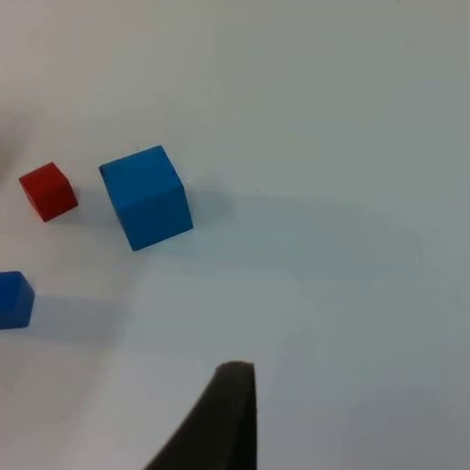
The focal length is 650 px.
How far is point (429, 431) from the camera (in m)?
0.396
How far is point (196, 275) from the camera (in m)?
0.477
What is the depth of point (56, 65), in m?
0.645
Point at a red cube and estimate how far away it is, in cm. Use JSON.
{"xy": [49, 191], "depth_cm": 50.0}
